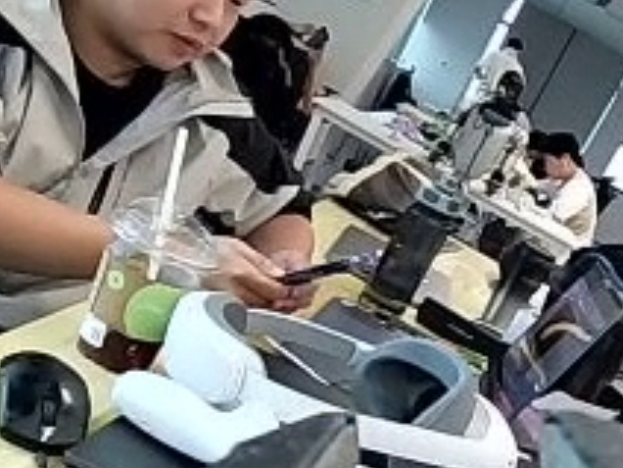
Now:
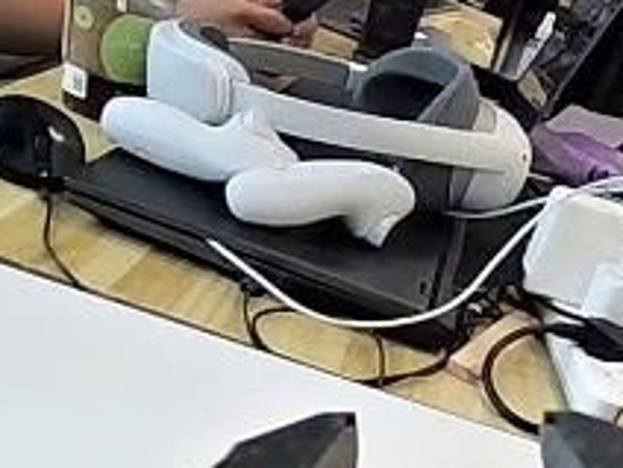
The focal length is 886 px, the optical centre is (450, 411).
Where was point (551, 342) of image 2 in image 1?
out of view
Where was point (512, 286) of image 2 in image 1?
out of view
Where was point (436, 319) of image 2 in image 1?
out of view
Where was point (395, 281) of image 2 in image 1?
out of view
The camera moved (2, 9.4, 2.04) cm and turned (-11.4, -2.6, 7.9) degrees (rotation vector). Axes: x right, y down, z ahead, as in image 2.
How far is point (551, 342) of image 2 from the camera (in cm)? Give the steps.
In image 1: out of view, so can't triangulate
Depth by eye ≈ 65.6 cm
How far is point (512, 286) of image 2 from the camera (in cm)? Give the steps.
In image 1: out of view, so can't triangulate
Depth by eye ≈ 69.9 cm
